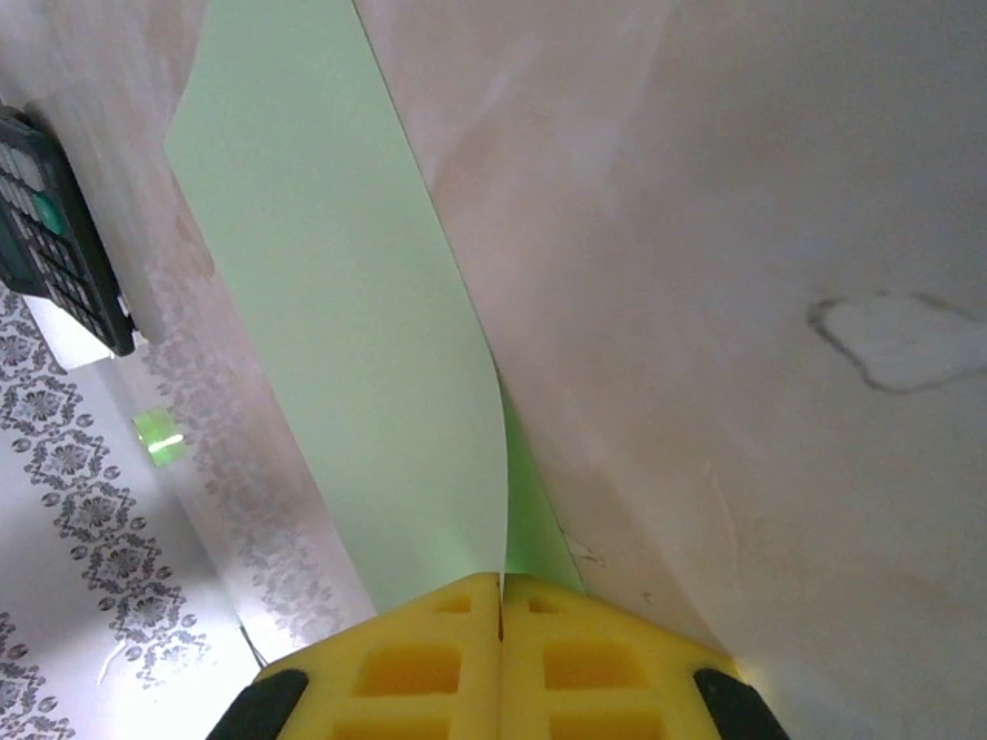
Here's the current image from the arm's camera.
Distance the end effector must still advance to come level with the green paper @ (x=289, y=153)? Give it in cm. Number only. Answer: 3.4
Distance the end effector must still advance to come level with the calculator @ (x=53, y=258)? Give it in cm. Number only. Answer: 25.0
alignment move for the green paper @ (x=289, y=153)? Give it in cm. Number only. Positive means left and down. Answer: [3.3, -6.3]
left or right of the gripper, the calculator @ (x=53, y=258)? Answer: left
